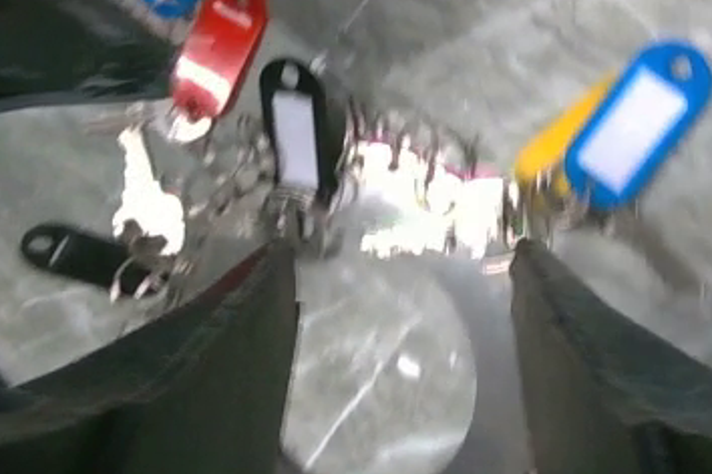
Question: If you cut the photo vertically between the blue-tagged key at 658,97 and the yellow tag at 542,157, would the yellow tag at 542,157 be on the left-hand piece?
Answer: Yes.

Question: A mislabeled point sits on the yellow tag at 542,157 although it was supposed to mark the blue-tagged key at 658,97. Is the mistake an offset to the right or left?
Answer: Left.

